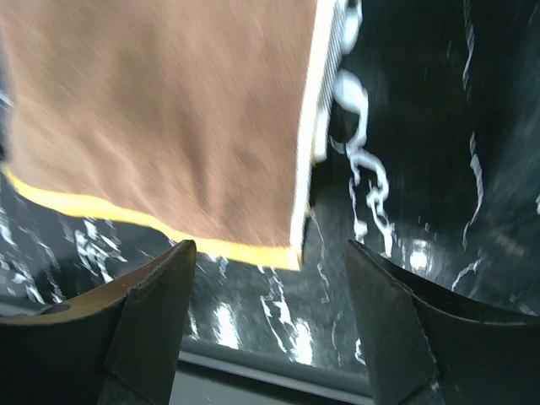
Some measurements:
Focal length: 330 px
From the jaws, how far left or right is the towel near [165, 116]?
6.3 centimeters left
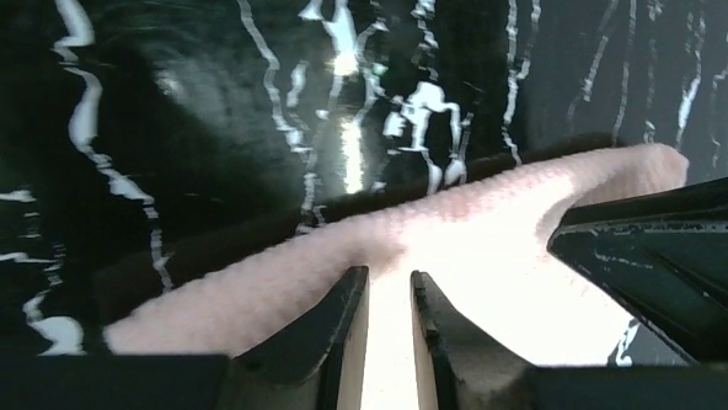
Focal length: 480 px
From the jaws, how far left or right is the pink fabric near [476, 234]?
3.1 centimeters right
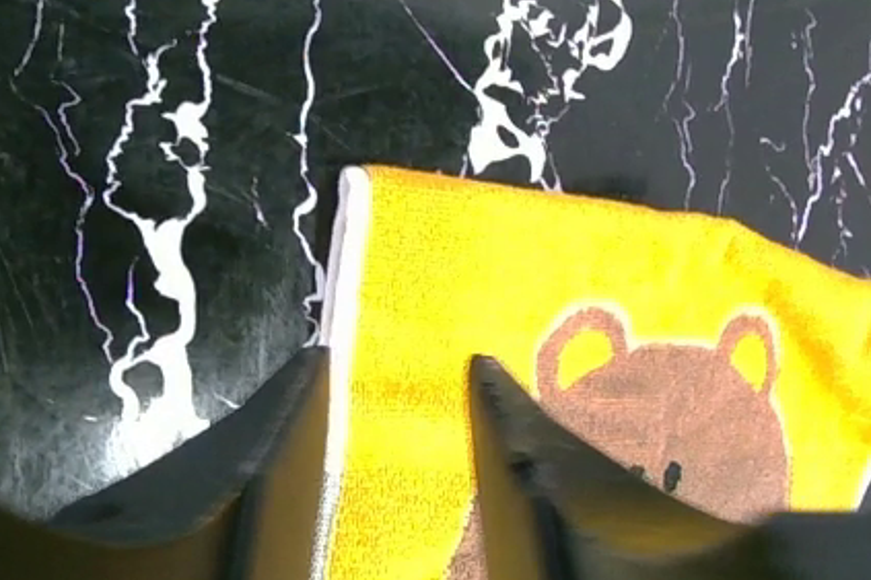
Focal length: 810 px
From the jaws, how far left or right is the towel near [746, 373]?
12.3 centimeters right
